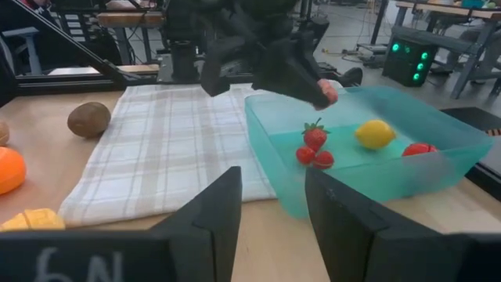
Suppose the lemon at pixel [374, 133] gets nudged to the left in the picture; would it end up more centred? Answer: yes
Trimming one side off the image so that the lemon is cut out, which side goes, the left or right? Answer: right
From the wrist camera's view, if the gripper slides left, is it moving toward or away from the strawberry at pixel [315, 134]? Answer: away from
